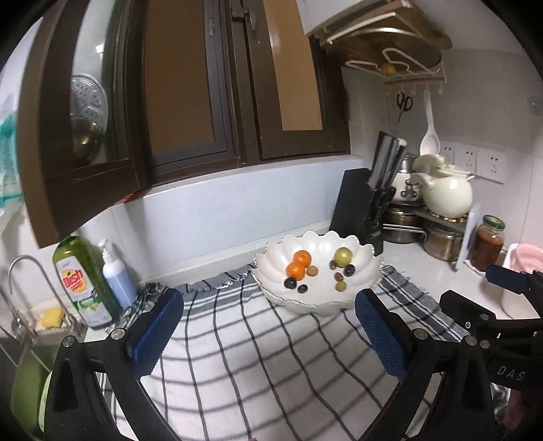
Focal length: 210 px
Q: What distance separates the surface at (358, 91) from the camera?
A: Looks like 21.8 in.
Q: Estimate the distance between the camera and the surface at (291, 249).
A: The camera is 21.3 in from the surface at (291, 249).
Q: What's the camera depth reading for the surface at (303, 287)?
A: Close to 17.0 in.
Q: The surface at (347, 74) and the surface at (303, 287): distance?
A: 28.5 in
